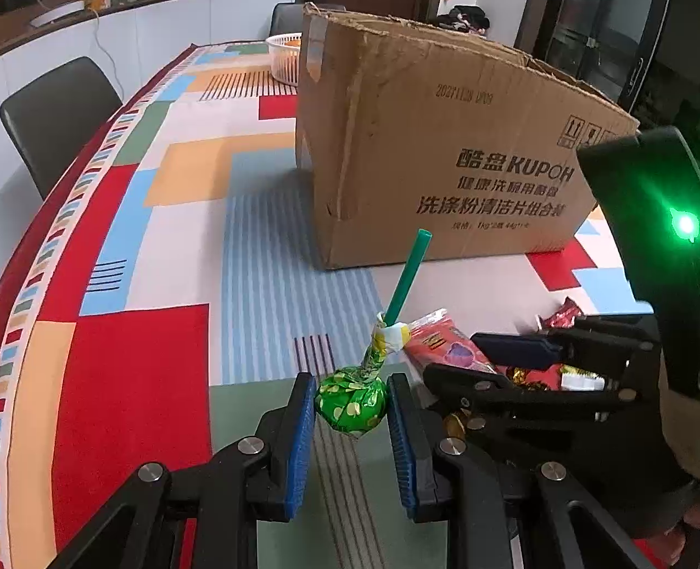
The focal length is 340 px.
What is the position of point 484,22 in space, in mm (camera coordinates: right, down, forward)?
(882, -1744, 1603)

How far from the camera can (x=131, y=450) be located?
13.0 centimetres

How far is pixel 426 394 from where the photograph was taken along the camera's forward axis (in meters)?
0.175

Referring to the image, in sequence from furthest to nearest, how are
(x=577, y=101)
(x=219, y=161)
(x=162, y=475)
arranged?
(x=219, y=161)
(x=577, y=101)
(x=162, y=475)

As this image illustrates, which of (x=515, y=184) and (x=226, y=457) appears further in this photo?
(x=515, y=184)

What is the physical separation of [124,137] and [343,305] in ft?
1.230

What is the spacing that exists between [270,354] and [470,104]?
17.0 cm

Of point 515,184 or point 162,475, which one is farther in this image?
point 515,184

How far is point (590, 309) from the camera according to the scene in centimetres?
23.6

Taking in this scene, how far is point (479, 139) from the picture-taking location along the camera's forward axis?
163mm

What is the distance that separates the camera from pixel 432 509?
64mm

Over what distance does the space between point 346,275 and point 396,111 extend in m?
0.114

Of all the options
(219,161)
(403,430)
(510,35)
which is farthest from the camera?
(510,35)

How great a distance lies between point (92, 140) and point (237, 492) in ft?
1.605

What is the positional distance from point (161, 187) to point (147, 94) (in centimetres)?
35.1

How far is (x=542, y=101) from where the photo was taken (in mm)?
146

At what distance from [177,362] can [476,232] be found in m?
0.211

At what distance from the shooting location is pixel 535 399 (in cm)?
10.2

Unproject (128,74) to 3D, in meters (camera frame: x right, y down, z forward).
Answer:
(-1.129, -1.090, 1.198)

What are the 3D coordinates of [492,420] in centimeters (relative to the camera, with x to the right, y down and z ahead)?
(5.0, 4.7, 10.4)

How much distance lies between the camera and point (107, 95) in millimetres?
606

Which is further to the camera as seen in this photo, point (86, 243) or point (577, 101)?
point (86, 243)

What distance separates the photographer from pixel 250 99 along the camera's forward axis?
1.435 ft
